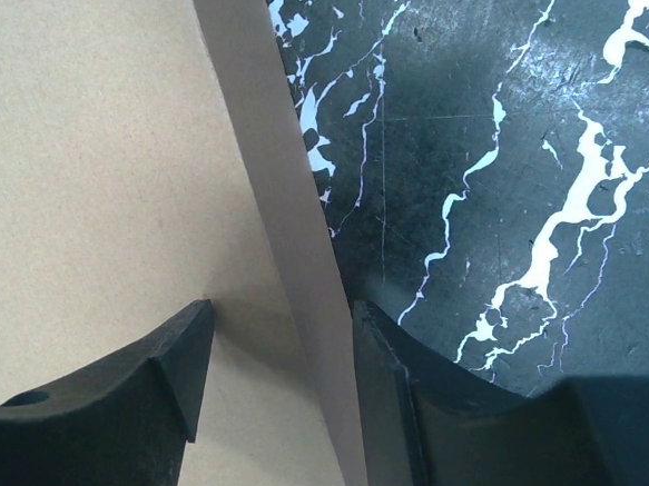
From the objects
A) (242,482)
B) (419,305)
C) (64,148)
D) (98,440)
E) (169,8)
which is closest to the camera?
(98,440)

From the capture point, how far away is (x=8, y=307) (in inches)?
6.71

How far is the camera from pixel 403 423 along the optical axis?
0.08m

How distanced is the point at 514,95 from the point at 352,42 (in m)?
0.06

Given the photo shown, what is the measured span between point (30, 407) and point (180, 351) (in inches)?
1.77

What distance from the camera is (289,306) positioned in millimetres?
143

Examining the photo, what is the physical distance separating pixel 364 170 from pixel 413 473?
0.427 feet

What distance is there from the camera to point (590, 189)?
16.9 cm

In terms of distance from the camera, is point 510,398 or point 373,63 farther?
point 373,63

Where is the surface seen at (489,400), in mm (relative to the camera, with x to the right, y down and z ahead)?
(24, 23, 70)

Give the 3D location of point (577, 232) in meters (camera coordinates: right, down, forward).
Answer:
(0.090, -0.003, 0.174)

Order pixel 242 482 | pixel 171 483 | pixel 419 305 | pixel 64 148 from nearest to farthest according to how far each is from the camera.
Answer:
1. pixel 171 483
2. pixel 64 148
3. pixel 242 482
4. pixel 419 305

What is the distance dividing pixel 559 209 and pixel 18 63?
0.594 ft

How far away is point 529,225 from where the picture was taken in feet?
0.58

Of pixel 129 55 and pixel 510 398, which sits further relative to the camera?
pixel 129 55

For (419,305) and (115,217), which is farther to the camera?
(419,305)

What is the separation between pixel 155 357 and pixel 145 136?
0.231 feet

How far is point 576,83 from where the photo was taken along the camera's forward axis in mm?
160

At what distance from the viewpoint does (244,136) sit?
5.30 inches

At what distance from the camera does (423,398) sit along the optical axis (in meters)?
0.07

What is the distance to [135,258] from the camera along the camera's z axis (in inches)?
5.92

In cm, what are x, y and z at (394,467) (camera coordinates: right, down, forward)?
(1.2, 4.0, 8.5)

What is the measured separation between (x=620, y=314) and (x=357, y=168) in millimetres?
111
